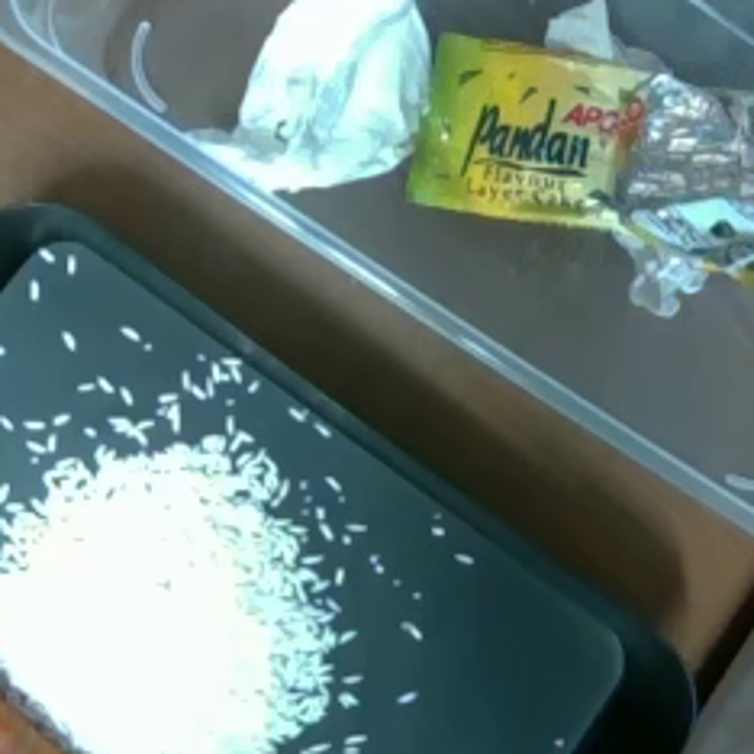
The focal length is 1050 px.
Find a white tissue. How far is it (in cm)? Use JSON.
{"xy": [336, 82], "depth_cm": 32.6}
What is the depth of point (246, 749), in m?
0.34
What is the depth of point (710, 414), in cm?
37.7
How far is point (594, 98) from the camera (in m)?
0.33
